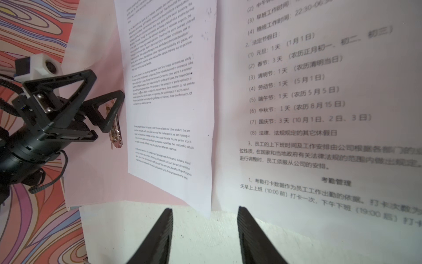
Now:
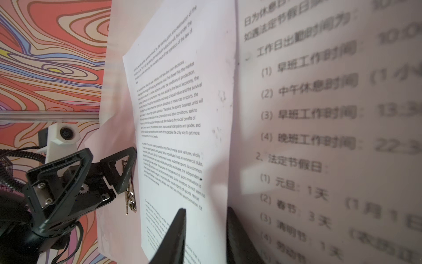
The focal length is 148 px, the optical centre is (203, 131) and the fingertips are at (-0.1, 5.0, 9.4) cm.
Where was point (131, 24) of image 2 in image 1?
out of view
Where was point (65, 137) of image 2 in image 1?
[50, 70]
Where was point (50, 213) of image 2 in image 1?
[54, 117]
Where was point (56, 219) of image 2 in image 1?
[58, 126]
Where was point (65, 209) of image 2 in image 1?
[67, 118]
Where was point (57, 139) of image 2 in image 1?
[43, 68]
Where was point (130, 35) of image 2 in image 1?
out of view
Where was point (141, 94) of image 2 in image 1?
[134, 31]
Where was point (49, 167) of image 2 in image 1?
[49, 81]
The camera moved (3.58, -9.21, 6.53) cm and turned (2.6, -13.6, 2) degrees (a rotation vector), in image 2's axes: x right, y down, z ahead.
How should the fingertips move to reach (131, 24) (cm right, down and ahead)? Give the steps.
Match in image 1: out of view, so can't triangulate
Depth ≈ 22.8 cm
Right of the camera ≈ -11.1 cm
Down from the camera ≈ -15.5 cm
From the fingertips = (right, down, depth) - fingertips = (-11.1, -15.5, 22.8) - (-0.1, 5.0, 9.4) = (-11.0, -20.5, 13.4) cm
Would the fingertips close on that exact spot? no
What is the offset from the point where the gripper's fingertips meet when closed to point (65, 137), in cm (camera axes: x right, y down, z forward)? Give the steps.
Match in image 1: (50, 70)
Lens distortion: small, but non-square pixels can throw off triangulation
Depth ≈ 23.9 cm
Right of the camera ≈ -22.2 cm
Down from the camera ≈ 0.8 cm
From the fingertips = (right, down, depth) - fingertips = (-22.2, 0.8, 23.9) - (-0.1, 5.0, 9.4) = (-22.1, -4.2, 14.5) cm
Would the fingertips close on that exact spot? no
